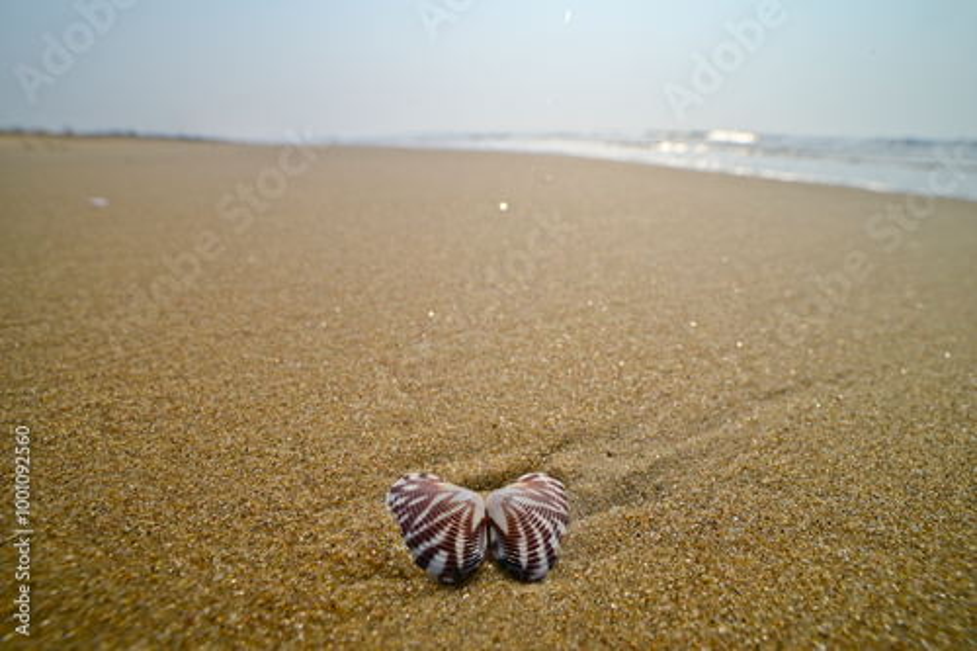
Calculate the distance from the spot at pixel (339, 489) to the striped seashell seen at (469, 528).
Answer:
about 4.0 cm
Say the depth of the spot at pixel (450, 454).
Answer:
about 17.2 cm
does the striped seashell seen at (469, 528) sit further than 20 cm away from the lens
(Y/N)
Answer:
N
What is the depth value of the spot at pixel (354, 454)?
Answer:
about 16.9 cm
Give an estimate of the distance between the spot at pixel (450, 454) and the spot at pixel (354, 454).
Answer:
about 2.8 cm
Let me know whether the spot at pixel (587, 532) is farther from the camera than 26 cm. (Y/N)
Answer:
N
what depth is the spot at pixel (339, 489) at
Answer:
about 15.6 cm
